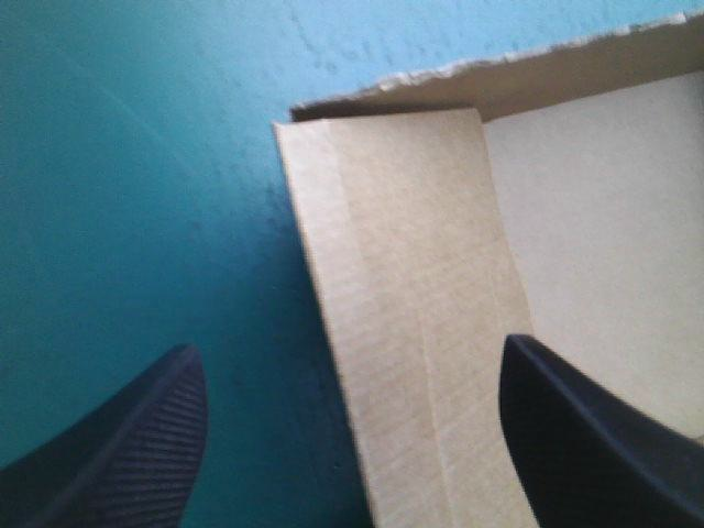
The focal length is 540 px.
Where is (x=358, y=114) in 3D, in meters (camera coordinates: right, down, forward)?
(0.004, -0.043, 0.192)

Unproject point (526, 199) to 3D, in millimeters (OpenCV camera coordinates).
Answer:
(90, -19, 274)

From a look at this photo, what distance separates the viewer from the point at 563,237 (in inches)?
10.87

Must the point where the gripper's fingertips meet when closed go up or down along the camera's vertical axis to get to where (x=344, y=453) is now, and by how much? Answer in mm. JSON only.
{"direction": "down", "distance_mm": 77}

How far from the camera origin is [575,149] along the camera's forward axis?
27.5cm

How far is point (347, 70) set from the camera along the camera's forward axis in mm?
268

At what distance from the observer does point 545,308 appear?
0.277 metres

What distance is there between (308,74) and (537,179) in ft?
0.411

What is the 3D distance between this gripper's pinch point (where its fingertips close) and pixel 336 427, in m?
0.166

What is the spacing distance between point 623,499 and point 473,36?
243 mm

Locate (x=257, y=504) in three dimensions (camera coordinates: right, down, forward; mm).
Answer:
(-45, 133, 273)

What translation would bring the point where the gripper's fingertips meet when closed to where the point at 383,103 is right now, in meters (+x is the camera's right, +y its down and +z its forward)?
(0.011, -0.078, 0.069)

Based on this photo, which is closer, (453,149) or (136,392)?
(136,392)

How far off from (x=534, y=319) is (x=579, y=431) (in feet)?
0.662

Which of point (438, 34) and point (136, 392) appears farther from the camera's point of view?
point (438, 34)

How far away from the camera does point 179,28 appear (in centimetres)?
25.8

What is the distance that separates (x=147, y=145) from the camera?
26.2cm

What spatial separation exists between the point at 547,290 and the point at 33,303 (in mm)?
251

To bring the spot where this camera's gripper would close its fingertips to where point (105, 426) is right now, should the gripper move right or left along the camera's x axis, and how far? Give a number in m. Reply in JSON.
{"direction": "left", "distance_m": 0.038}

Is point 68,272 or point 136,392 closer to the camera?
point 136,392

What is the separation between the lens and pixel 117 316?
0.868 feet

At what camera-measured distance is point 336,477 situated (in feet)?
0.900

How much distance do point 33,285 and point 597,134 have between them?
0.936 feet

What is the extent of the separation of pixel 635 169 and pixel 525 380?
21.5 cm

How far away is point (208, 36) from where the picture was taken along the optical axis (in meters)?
0.260
